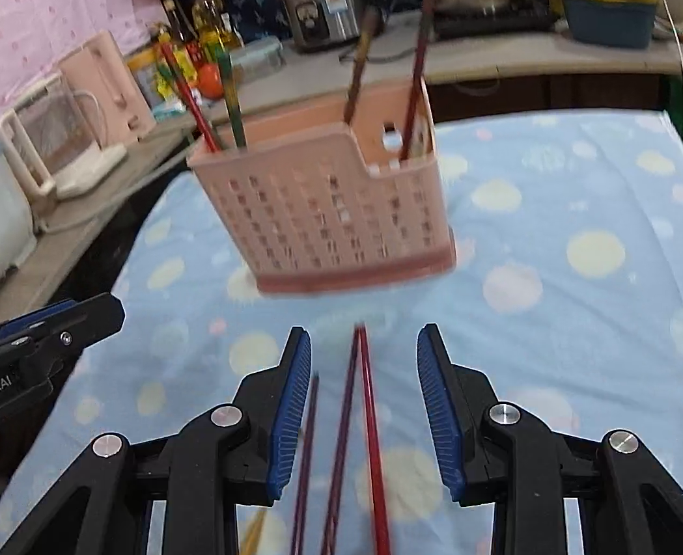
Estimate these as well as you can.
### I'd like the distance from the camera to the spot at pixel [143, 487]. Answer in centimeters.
Its depth is about 6.8cm.

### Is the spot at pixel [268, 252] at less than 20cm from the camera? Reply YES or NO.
NO.

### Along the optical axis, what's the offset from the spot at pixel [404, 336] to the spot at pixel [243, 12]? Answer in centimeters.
81.8cm behind.

